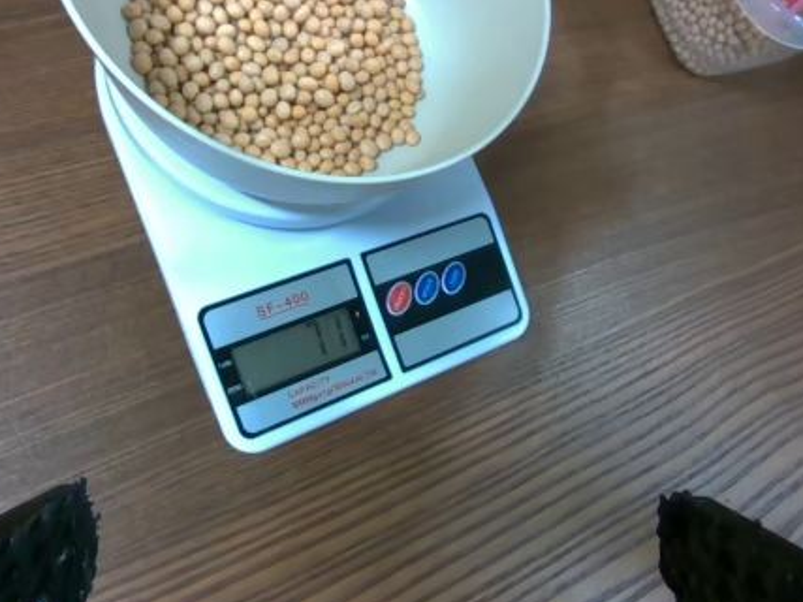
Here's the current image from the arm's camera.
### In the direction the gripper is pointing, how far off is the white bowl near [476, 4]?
21 centimetres

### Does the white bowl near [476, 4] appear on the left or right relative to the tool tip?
Right

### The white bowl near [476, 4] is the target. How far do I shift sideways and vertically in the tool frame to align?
Right 3 centimetres, up 7 centimetres

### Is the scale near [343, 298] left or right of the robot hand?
Left

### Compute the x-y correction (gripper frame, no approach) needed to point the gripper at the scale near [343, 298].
Left 2 centimetres, down 4 centimetres

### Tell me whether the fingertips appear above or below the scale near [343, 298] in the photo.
Below

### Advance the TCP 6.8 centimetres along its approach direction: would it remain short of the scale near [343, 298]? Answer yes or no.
Yes

